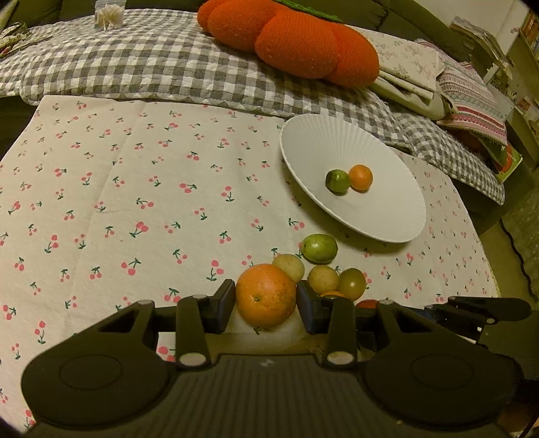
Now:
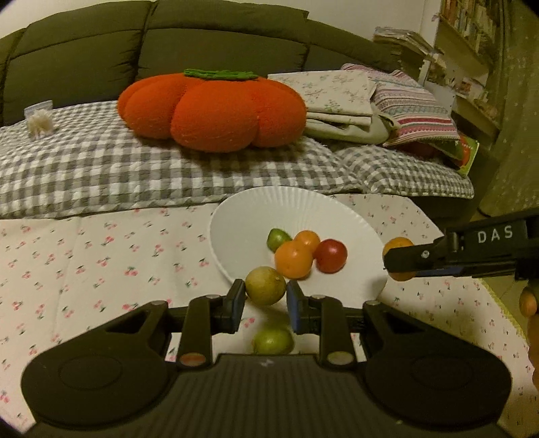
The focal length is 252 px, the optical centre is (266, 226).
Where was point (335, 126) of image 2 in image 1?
[398, 90]
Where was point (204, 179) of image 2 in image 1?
[276, 94]
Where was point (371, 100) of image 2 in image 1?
[437, 79]
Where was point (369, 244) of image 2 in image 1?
[411, 196]
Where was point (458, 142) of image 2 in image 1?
[505, 149]
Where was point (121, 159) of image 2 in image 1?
[199, 57]
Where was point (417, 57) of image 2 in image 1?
[487, 58]
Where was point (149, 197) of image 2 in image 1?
[220, 97]
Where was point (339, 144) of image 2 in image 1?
[396, 107]
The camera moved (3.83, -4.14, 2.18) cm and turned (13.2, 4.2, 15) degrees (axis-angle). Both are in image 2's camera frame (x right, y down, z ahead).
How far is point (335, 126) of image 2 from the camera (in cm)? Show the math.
Same point in image 1: (398, 90)
Lens distortion: too large to triangulate
Estimated depth ~ 57.7 cm
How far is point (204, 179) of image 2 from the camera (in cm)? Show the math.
Same point in image 1: (276, 94)
Lens distortion: too large to triangulate
Estimated depth ~ 35.9 cm
